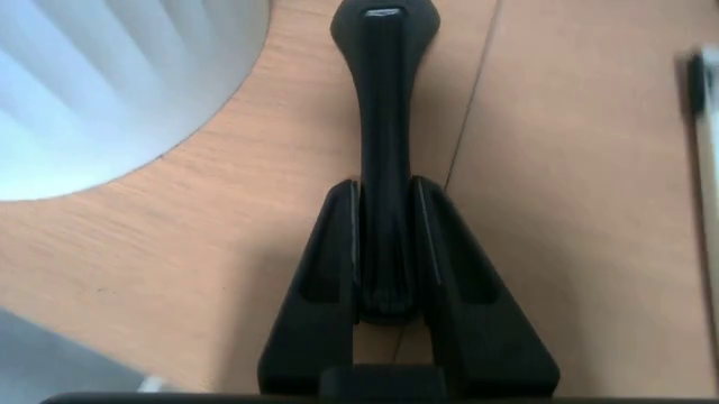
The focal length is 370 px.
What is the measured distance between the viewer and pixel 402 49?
145 millimetres

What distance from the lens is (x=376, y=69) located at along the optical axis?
143mm

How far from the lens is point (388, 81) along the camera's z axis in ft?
0.463

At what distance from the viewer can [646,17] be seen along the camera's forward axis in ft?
0.507

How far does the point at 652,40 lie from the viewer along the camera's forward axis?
0.150 m

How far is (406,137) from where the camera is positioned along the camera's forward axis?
136 mm

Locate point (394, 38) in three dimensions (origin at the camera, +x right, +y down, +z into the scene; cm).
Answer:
(1.5, -6.4, 14.5)

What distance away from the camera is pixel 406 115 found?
13.9 cm

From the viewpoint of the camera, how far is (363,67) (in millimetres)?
144

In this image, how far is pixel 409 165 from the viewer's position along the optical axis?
0.132 meters
